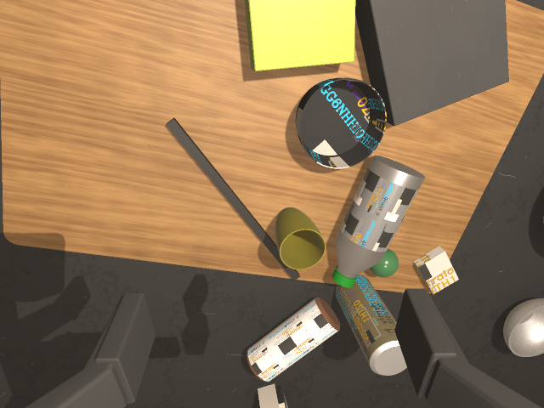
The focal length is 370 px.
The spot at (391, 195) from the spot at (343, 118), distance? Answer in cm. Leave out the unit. 10
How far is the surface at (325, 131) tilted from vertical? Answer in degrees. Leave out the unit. 90
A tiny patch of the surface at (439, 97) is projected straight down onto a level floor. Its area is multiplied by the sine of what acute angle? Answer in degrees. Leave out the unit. 90
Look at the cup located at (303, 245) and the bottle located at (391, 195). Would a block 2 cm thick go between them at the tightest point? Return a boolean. true
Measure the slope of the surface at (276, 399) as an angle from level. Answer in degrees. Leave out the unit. 90
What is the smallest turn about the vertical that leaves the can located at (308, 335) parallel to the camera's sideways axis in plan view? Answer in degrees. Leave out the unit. 40
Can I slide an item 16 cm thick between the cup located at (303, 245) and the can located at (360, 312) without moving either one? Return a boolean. false
